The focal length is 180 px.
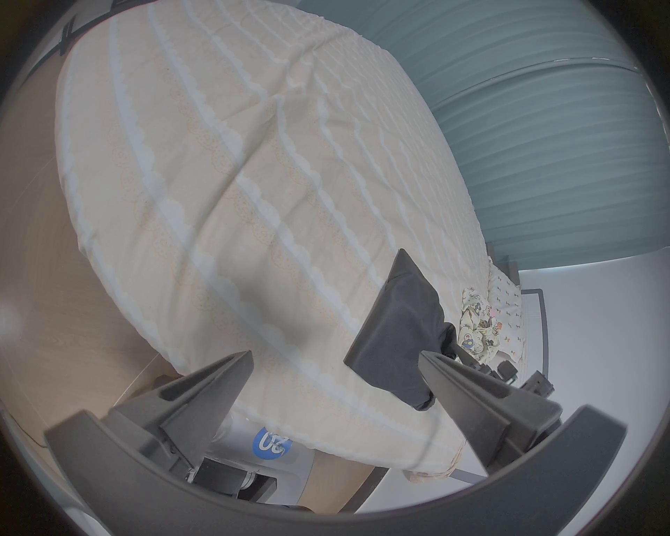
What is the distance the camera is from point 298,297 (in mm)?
175

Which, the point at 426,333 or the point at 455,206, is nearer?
the point at 426,333

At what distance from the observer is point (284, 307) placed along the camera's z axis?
0.164m

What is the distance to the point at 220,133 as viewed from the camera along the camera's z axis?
12.0cm

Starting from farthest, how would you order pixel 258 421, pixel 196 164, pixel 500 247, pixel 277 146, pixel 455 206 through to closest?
1. pixel 500 247
2. pixel 455 206
3. pixel 277 146
4. pixel 258 421
5. pixel 196 164

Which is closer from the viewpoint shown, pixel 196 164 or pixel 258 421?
pixel 196 164

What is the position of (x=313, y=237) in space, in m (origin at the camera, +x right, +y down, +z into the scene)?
(-0.023, -0.034, 0.196)

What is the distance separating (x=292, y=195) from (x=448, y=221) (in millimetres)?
535

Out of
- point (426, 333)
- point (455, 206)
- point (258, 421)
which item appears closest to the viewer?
point (258, 421)

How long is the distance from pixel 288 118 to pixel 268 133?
0.132 feet

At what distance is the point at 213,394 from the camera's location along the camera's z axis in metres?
0.055

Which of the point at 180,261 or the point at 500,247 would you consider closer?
the point at 180,261

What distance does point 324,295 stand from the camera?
7.72 inches

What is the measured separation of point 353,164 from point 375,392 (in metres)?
0.343

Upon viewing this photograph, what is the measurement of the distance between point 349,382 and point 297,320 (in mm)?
111

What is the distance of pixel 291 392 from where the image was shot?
15.8cm

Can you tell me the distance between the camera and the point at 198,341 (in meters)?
0.117

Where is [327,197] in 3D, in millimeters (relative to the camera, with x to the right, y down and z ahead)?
(-8, -87, 215)

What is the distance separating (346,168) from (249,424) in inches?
12.99

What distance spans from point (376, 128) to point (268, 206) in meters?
0.311

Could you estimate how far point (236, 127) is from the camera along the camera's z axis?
12.8 centimetres

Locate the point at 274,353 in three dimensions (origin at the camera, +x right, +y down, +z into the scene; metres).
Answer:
(-0.055, 0.079, 0.153)

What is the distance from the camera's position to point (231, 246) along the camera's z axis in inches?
5.48
